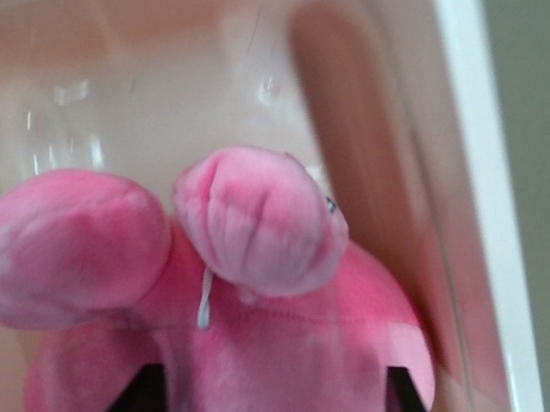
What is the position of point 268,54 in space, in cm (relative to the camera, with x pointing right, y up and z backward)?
(-0.3, 8.3, -25.4)

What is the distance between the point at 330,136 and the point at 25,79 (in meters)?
0.17

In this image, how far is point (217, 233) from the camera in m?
0.14

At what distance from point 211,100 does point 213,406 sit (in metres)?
0.16

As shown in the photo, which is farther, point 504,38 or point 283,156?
point 504,38

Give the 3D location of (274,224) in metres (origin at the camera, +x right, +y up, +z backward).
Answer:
(0.000, -0.006, -0.139)

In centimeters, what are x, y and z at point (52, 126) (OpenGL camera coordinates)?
(-12.0, 4.3, -25.9)

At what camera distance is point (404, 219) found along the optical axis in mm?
269

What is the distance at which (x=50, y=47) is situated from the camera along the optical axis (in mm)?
252

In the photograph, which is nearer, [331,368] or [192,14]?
[331,368]

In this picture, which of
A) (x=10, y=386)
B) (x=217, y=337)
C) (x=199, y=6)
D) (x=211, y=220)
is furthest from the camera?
(x=10, y=386)

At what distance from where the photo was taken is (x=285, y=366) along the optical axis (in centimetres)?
16.7

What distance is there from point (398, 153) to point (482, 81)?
0.214ft

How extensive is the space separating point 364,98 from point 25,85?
183mm

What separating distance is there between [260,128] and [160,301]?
0.409ft

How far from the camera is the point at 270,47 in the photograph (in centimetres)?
25.3

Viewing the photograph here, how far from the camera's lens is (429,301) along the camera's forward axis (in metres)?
0.28

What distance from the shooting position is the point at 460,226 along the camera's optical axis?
25.1 centimetres

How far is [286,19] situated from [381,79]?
6.1cm

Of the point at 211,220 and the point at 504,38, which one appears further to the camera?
the point at 504,38

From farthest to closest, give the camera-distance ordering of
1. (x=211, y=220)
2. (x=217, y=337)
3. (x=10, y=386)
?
(x=10, y=386) > (x=217, y=337) > (x=211, y=220)

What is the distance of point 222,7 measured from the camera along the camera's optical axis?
25.0 cm

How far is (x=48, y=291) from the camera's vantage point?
0.14m
